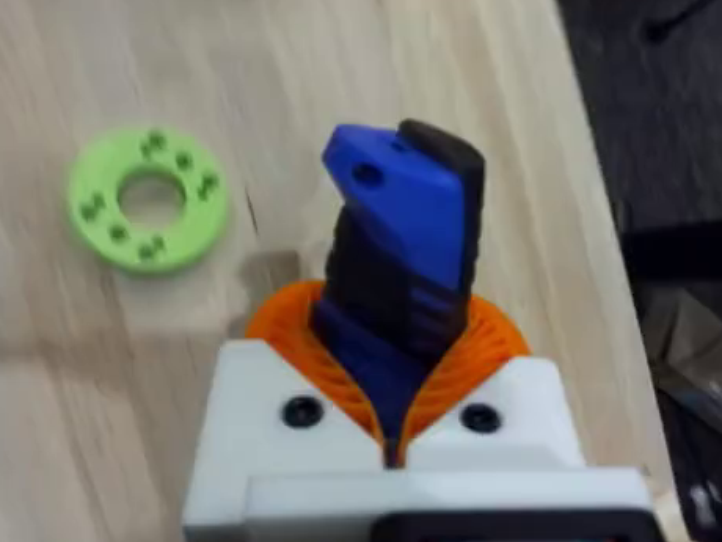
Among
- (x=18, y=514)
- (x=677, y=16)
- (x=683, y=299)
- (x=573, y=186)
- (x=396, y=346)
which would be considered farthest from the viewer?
(x=677, y=16)

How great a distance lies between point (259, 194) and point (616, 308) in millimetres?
331

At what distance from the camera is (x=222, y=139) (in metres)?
0.375

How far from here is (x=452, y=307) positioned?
16.4cm

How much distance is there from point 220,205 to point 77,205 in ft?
0.253

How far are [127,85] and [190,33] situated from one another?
0.180 ft

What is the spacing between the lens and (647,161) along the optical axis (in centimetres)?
178.0

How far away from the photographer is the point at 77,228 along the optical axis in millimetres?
319

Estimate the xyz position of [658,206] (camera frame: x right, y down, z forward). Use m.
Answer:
(0.941, -0.204, 1.788)

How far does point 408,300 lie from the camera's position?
0.538 ft

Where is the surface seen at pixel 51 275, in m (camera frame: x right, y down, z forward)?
(-0.175, 0.003, 0.329)

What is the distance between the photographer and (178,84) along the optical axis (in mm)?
367

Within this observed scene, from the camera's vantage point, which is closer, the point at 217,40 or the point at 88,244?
the point at 88,244

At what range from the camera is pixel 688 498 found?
1789 mm

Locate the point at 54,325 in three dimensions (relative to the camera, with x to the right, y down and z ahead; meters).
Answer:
(-0.172, 0.031, 0.328)

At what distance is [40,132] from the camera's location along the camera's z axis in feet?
1.092

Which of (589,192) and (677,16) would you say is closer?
(589,192)

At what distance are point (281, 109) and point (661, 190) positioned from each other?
1738mm

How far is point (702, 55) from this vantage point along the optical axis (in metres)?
1.927

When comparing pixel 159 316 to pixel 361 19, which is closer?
pixel 159 316

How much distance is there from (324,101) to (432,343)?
0.924 ft

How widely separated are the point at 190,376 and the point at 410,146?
9.80 inches

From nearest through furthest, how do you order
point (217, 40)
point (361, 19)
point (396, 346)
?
point (396, 346), point (217, 40), point (361, 19)
